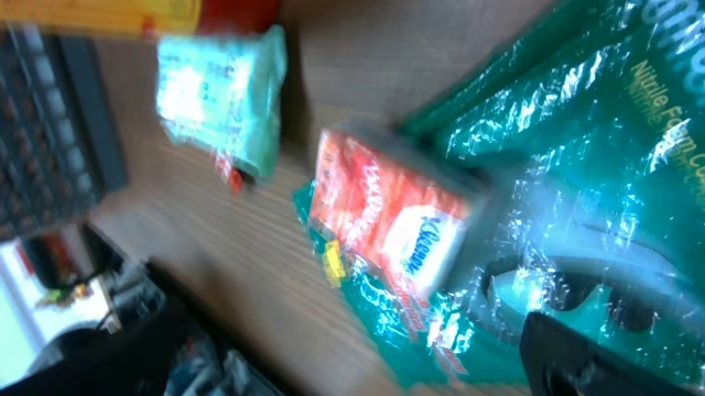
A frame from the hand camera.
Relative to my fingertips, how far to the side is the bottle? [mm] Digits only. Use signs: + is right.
-94
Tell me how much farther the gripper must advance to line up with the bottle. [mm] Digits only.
103
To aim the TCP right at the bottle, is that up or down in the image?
up
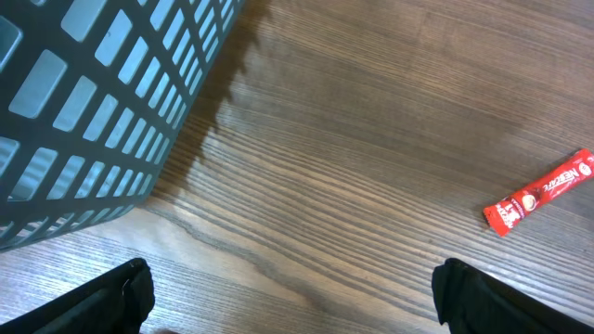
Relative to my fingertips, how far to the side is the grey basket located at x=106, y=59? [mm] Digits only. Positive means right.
-95
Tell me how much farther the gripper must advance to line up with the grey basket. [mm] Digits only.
86
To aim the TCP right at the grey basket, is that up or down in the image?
up
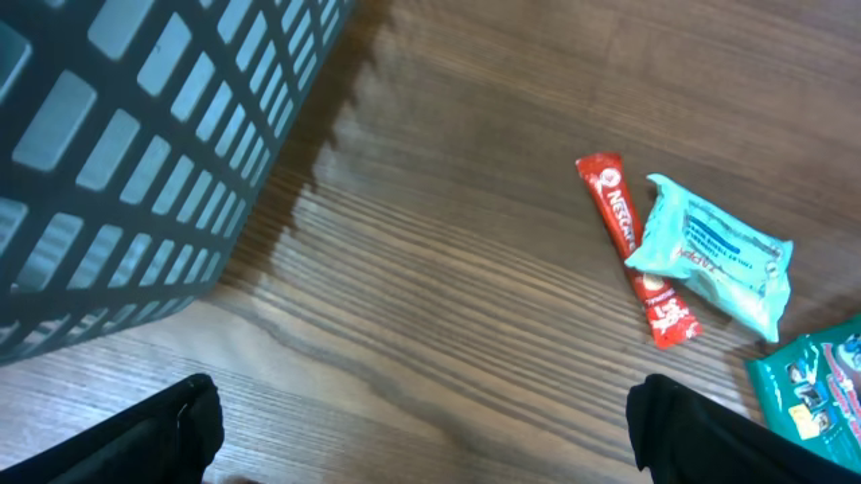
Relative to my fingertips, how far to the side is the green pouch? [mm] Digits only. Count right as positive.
270
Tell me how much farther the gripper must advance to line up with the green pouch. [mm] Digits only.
168
